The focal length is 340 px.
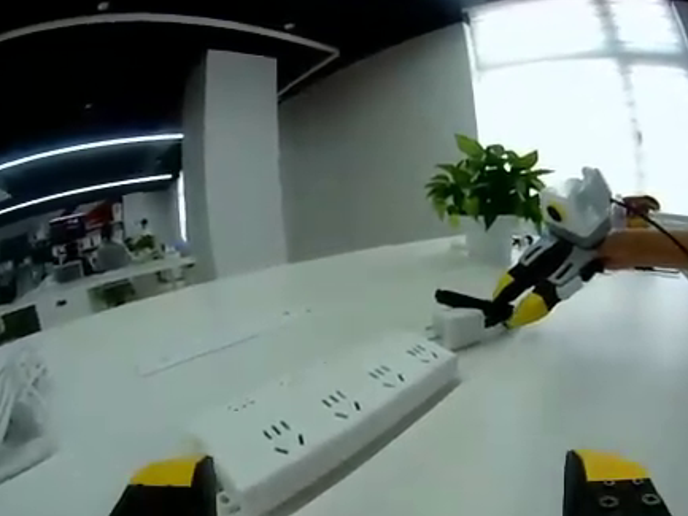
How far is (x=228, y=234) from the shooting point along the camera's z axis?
2.582 meters

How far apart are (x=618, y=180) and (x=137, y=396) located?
7.734 feet

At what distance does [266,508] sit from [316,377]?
0.353 ft

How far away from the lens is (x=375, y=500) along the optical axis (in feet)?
0.443

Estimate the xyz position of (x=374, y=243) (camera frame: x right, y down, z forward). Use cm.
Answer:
(26.6, -12.8, 298.8)

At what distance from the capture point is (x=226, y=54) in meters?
2.440

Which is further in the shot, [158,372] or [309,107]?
[309,107]

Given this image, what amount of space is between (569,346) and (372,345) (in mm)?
207

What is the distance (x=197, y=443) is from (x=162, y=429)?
2.98 inches

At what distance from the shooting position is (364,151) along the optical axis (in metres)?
2.930

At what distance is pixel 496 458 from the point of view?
0.148 metres

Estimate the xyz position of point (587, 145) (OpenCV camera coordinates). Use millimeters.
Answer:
(1506, -788, 1656)

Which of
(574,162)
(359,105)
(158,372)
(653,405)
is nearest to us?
(653,405)

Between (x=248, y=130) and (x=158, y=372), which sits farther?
(x=248, y=130)

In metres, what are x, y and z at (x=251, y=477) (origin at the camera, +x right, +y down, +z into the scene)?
(-0.048, 0.104, 0.135)

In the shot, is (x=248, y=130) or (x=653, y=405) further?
(x=248, y=130)

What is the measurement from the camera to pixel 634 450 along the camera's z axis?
117mm

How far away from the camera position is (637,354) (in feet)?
0.746

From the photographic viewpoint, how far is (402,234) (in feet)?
9.043

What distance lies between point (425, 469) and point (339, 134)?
324.4 cm

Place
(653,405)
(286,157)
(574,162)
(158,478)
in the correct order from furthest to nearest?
(286,157), (574,162), (653,405), (158,478)

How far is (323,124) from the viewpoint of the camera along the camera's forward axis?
325.3cm

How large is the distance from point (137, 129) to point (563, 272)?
194.47 inches
